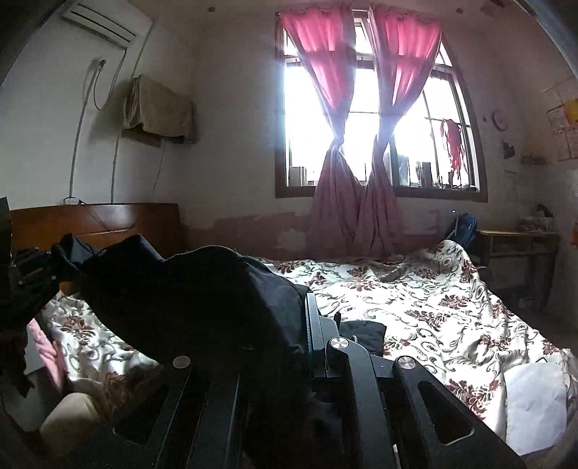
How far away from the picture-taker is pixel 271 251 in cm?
165.2

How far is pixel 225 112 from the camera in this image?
156.9cm

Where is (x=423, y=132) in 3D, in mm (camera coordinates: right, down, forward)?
(1056, -872, 1370)

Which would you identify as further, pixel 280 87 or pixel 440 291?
pixel 280 87

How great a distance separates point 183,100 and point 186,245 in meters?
1.288

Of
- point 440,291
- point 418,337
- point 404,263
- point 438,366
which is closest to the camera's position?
point 438,366

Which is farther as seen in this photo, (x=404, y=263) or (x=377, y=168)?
(x=377, y=168)

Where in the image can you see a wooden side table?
[517, 253]

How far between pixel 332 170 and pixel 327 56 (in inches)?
38.54

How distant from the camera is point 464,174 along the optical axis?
1.325 m

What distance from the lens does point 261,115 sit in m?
1.527

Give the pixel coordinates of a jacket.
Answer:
[188,299]

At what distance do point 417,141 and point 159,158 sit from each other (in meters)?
2.034

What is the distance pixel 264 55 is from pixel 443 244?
6.918ft

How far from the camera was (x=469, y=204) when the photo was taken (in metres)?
1.300

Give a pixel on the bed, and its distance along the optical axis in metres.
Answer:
(415, 299), 0.782 metres

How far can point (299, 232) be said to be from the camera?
5.231 ft

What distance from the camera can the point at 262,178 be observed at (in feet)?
5.241

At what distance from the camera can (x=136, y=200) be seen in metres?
1.247

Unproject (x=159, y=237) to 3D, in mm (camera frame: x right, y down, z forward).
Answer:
(-962, -32, 1420)
